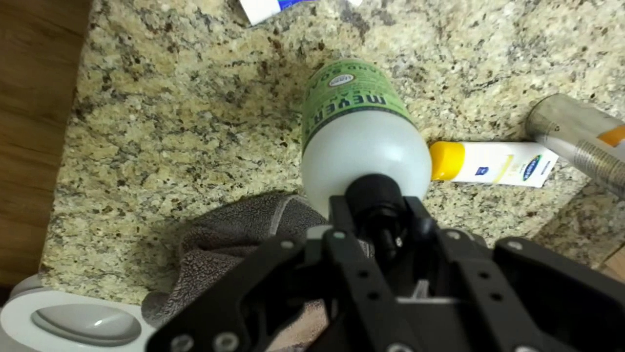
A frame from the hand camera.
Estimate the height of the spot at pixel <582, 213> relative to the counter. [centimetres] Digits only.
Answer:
1.9
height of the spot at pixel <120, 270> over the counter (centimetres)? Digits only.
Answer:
0.0
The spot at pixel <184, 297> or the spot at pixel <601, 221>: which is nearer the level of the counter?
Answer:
spot at pixel <601, 221>
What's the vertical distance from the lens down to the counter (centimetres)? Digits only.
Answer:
31.7
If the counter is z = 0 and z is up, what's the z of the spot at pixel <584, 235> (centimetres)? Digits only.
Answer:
4.1
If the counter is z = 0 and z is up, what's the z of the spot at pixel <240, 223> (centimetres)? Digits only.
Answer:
2.4
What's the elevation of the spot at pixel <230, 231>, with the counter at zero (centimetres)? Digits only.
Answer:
2.5
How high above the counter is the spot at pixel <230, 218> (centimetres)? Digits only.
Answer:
1.9
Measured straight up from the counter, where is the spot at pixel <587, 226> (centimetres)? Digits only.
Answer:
3.4
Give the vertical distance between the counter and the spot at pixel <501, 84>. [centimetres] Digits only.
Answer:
0.0
